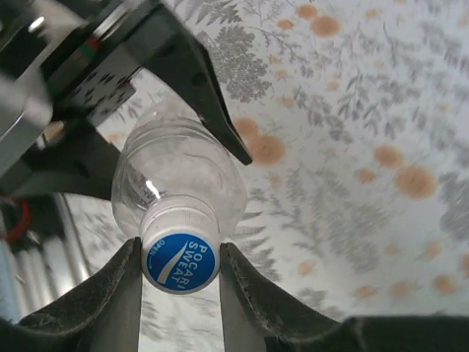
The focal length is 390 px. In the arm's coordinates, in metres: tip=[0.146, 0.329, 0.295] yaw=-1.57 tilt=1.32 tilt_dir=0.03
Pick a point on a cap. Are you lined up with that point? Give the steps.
Cap: at (179, 225)
Going straight down, the gripper lands at: (182, 248)
Offset right in the image ≈ 0.000 m
Offset up in the image ≈ 0.006 m
Image right, in the arm's axes = (cos(yaw), sin(yaw)) = (cos(-1.57), sin(-1.57)) = (0.001, -1.000)
Image up, in the arm's axes = (-sin(yaw), cos(yaw)) = (1.000, 0.001)
Move = offset right × image right + offset up × image up = 0.000 × (0.001, -1.000) + 0.006 × (1.000, 0.001) = (0.006, 0.000) m
Target = tip + move = (0.146, 0.329) + (0.006, 0.000) = (0.152, 0.329) m
Length of the move = √(0.006² + 0.000²) = 0.006 m
Lined up (within 0.02 m)? 0.006 < 0.02, so yes
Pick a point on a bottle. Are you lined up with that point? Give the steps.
Bottle: at (179, 194)
Going straight down, the gripper lands at: (182, 248)
Offset right in the image ≈ -0.002 m
Offset up in the image ≈ 0.026 m
Image right, in the arm's axes = (cos(yaw), sin(yaw)) = (cos(-1.57), sin(-1.57)) = (0.001, -1.000)
Image up, in the arm's axes = (-sin(yaw), cos(yaw)) = (1.000, 0.001)
Move = offset right × image right + offset up × image up = -0.002 × (0.001, -1.000) + 0.026 × (1.000, 0.001) = (0.026, 0.002) m
Target = tip + move = (0.146, 0.329) + (0.026, 0.002) = (0.172, 0.331) m
Length of the move = √(0.026² + 0.002²) = 0.026 m
Lined up (within 0.02 m)? 0.026 ≥ 0.02, so no
